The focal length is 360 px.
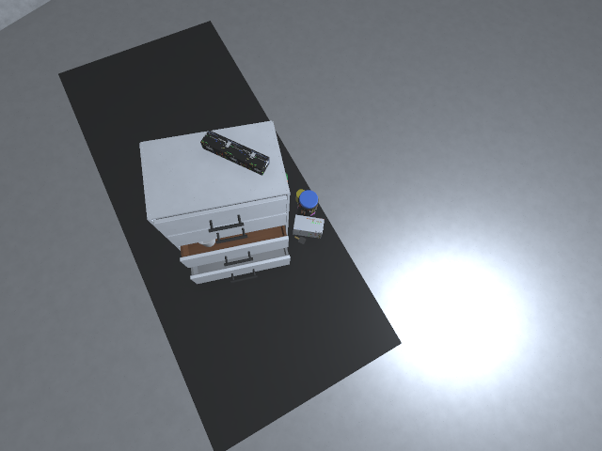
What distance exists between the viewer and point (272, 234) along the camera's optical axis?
1343 millimetres

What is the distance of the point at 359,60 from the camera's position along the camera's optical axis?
2.62m

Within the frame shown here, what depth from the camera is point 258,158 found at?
39.03 inches

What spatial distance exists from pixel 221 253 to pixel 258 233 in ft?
0.61

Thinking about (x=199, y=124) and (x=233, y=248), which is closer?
(x=233, y=248)

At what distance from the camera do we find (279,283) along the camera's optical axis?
1419 mm

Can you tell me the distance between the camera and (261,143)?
1.05 meters

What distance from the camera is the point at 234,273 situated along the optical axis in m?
1.37

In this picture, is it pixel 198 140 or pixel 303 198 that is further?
pixel 303 198

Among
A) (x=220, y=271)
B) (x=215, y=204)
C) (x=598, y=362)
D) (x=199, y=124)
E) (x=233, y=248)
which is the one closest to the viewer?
(x=215, y=204)

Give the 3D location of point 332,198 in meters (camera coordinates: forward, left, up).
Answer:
(2.257, -0.200, 0.170)

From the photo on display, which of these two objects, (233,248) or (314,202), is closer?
(233,248)

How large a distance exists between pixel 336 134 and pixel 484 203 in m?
1.07

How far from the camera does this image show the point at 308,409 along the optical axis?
186.7 cm

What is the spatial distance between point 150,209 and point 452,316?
1786 millimetres

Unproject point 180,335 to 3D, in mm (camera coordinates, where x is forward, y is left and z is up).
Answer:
(1336, 454, -415)

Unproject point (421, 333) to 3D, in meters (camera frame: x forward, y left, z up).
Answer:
(2.022, -0.687, -0.612)

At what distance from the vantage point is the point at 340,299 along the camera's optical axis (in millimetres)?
1411

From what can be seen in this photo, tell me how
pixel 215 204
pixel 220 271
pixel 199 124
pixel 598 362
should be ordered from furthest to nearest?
pixel 598 362, pixel 199 124, pixel 220 271, pixel 215 204

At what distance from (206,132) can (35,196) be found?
177.0 centimetres

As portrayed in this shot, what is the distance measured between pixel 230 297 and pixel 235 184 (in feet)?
1.85

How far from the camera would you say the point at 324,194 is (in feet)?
7.43

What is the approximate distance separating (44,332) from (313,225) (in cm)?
162.0
